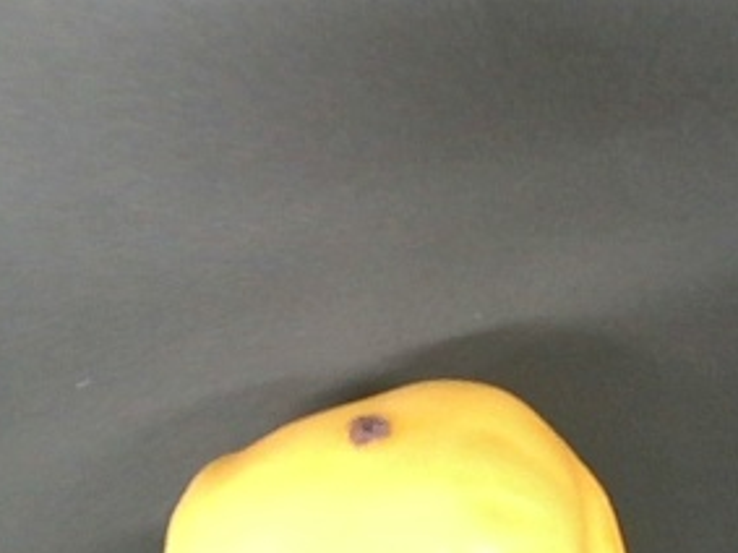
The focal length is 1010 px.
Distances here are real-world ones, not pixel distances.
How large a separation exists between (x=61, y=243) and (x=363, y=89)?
0.164ft

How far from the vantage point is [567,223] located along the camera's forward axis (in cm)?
14.7

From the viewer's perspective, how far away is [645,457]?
0.161m

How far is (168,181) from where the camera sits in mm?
148

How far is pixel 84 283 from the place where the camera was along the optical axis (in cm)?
15.5

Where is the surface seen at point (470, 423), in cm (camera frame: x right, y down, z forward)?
(1.4, 2.0, 13.4)

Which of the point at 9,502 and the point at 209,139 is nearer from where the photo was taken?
the point at 209,139

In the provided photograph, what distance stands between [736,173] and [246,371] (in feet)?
0.262

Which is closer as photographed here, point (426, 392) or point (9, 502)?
point (426, 392)

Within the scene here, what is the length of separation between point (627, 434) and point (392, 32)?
0.240 feet

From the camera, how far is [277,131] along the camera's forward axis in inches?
5.70

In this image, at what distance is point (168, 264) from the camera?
0.153 m

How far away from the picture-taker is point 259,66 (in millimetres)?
141

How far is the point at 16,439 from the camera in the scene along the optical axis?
0.542ft

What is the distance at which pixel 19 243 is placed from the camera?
0.153 meters

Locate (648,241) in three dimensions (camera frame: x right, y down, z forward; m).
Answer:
(0.042, -0.005, 0.148)

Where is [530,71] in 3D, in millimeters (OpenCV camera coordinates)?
(23, -28, 140)

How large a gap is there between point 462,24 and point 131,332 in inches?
2.66

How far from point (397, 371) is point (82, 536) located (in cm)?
6.0

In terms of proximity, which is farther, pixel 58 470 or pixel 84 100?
pixel 58 470
